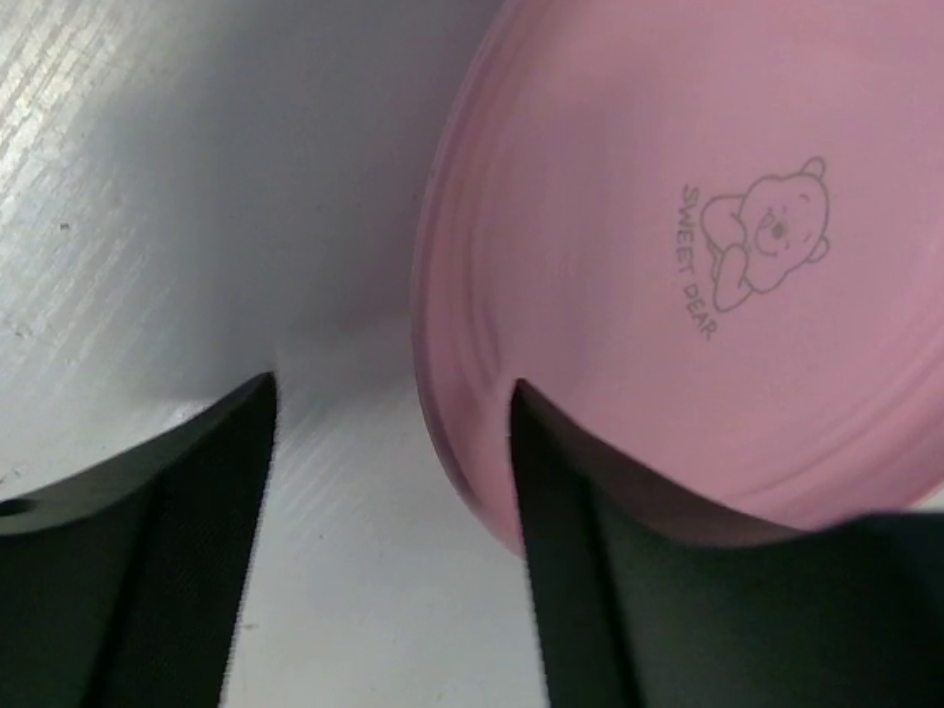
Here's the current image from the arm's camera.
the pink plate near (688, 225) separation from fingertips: 81 millimeters.
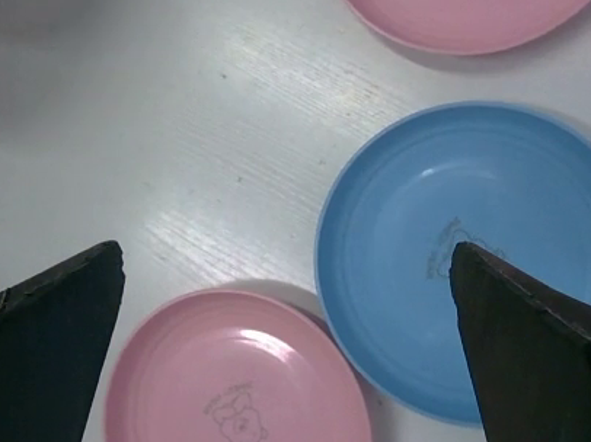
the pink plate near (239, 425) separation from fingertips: 306 millimeters.
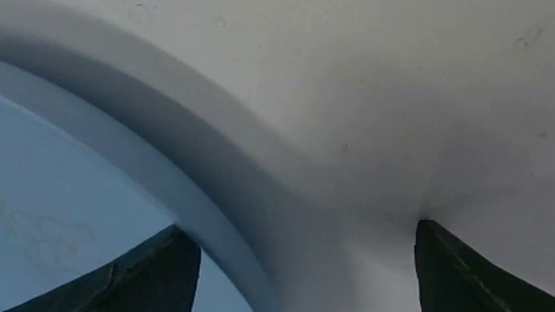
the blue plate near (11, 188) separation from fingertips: 105 millimeters.
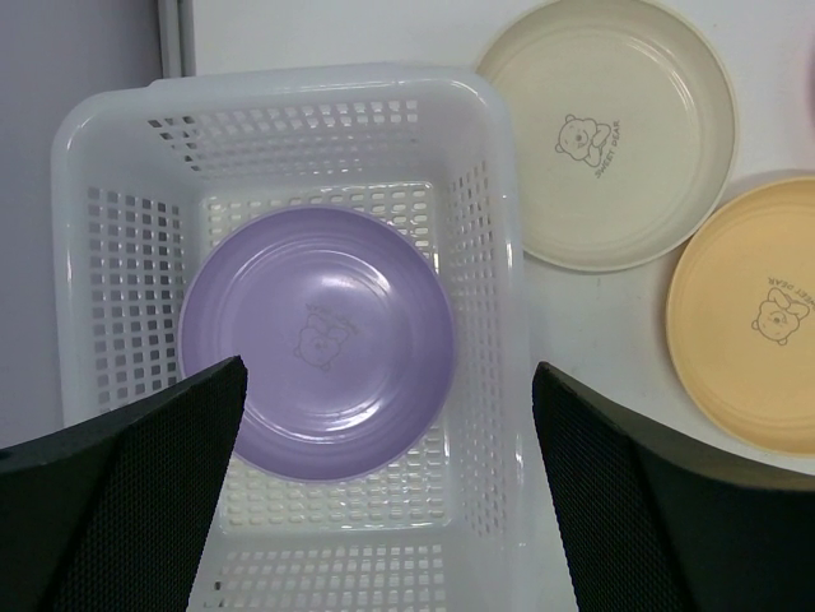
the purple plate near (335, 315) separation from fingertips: 232 millimeters.
